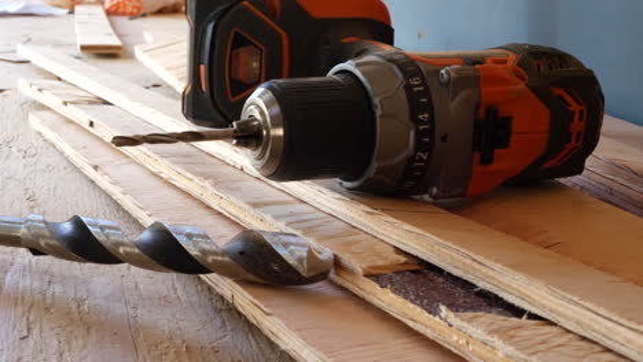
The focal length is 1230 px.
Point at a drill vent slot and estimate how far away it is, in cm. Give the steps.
Pixel: (573, 125)
Opposite edges: (566, 161), (573, 92)
Span in the image = sqrt((573 - 566)**2 + (161 - 92)**2) = 69 px
Real span ~ 3.1 cm
Distance from the camera = focal length * real span / span in the image = 1230 * 3.1 / 69 = 55.3 cm
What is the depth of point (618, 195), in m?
0.600
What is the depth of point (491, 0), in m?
0.803
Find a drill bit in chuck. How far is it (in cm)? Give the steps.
Pixel: (194, 135)
Opposite edges: (111, 141), (260, 129)
Span in the image = sqrt((260 - 111)**2 + (141 - 129)**2) = 149 px
Real span ~ 6.2 cm
Distance from the camera = focal length * real span / span in the image = 1230 * 6.2 / 149 = 51.2 cm
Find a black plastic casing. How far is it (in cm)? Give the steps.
Pixel: (323, 128)
Opposite edges: (319, 77), (329, 177)
Span in the image = sqrt((329 - 319)**2 + (177 - 77)**2) = 100 px
Real span ~ 4.3 cm
Distance from the camera = focal length * real span / span in the image = 1230 * 4.3 / 100 = 52.9 cm
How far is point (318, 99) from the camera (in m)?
0.518
